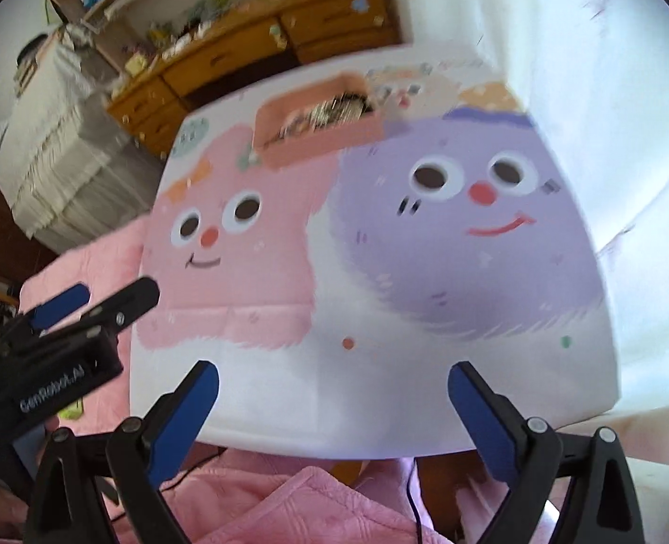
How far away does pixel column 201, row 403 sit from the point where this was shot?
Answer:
Roughly 9.2 cm
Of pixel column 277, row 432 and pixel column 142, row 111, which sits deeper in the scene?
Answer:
Pixel column 142, row 111
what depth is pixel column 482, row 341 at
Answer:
Roughly 24.6 cm
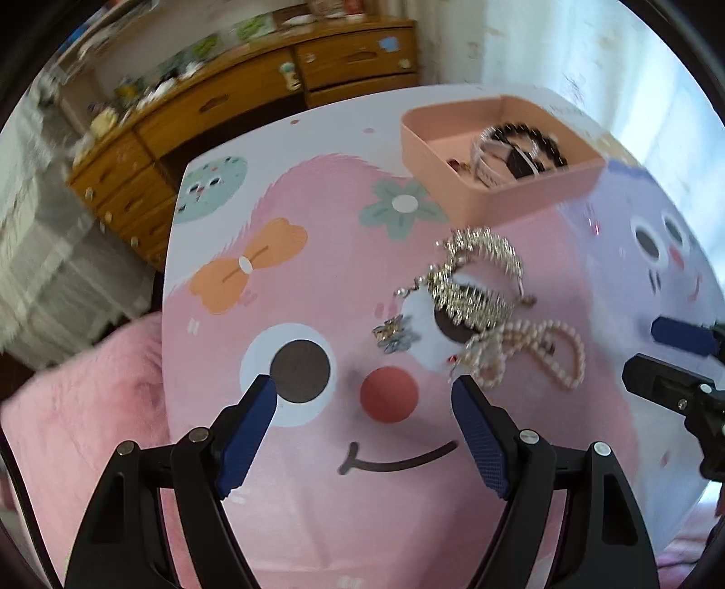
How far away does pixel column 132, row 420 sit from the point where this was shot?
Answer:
Roughly 30.3 cm
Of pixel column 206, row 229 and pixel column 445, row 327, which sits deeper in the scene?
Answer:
Pixel column 206, row 229
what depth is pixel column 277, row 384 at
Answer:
Roughly 16.9 cm
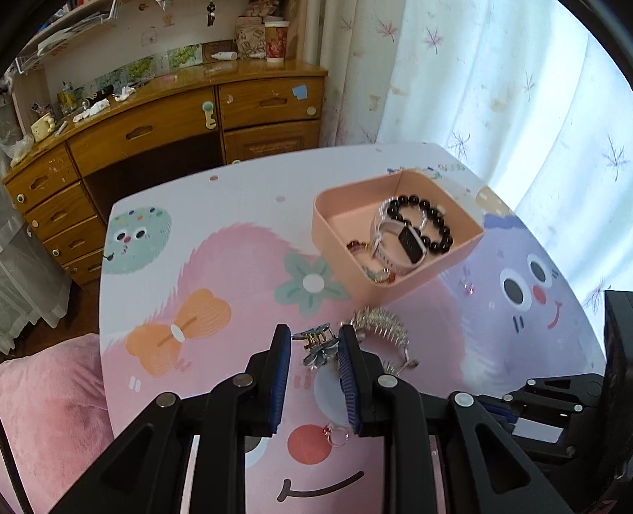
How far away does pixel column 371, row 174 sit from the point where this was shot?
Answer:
Roughly 37.9 cm
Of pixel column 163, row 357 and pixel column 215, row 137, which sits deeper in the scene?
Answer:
Pixel column 215, row 137
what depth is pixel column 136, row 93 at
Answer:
Roughly 51.1 cm
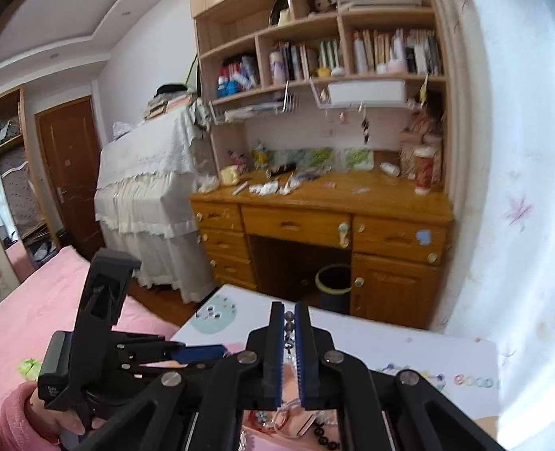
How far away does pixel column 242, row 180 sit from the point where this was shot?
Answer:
Roughly 126.2 cm
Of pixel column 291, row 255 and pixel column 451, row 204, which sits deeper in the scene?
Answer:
Pixel column 291, row 255
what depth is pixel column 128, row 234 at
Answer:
Roughly 156.8 cm
